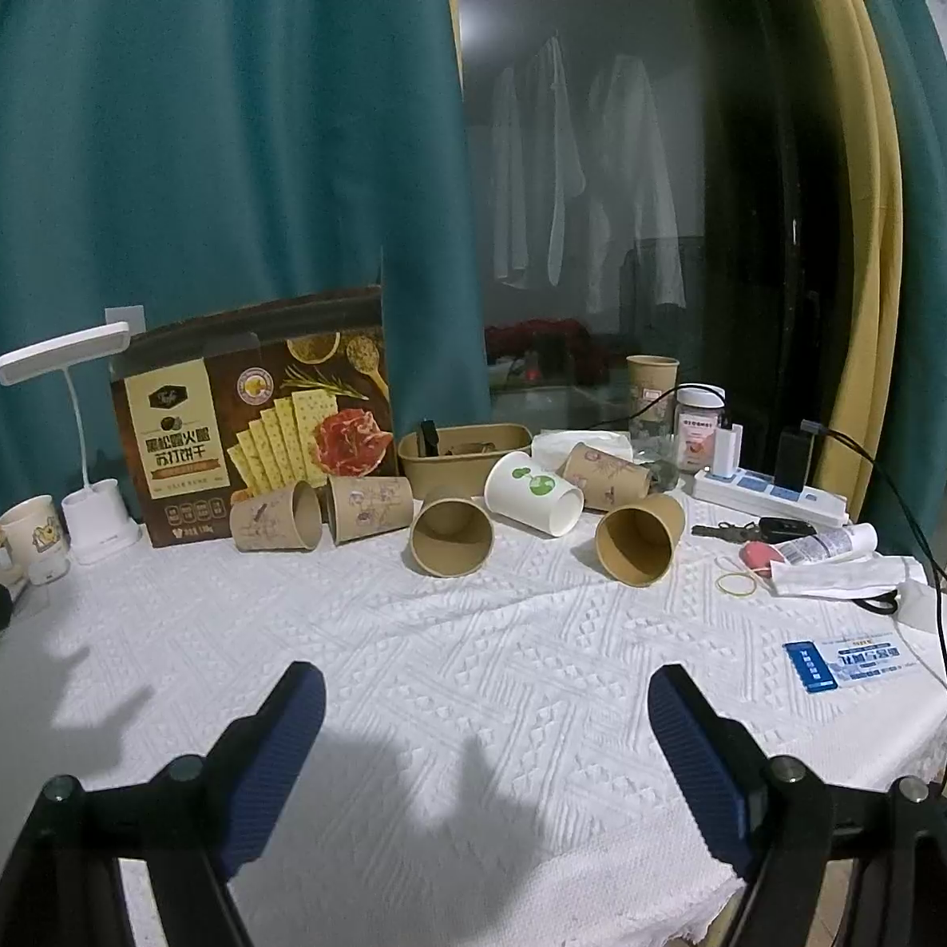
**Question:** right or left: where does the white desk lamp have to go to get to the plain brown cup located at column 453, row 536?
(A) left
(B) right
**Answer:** (B) right

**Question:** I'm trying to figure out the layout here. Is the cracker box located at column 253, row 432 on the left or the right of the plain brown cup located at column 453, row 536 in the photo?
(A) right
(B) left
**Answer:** (B) left

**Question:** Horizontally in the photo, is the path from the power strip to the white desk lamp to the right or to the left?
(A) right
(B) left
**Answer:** (B) left

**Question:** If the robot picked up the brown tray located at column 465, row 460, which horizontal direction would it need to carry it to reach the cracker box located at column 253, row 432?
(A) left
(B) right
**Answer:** (A) left

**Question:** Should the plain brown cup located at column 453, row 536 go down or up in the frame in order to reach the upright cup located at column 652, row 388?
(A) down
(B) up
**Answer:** (B) up

